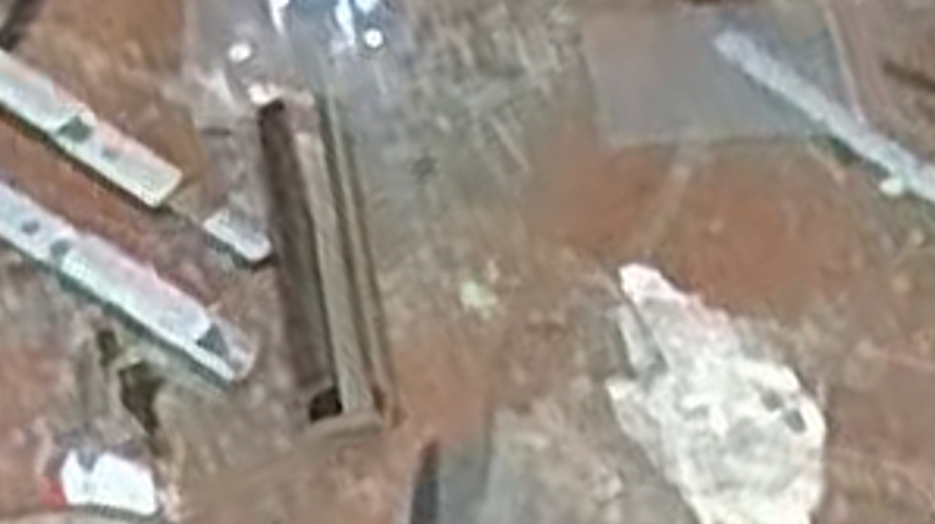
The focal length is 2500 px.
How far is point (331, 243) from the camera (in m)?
0.95
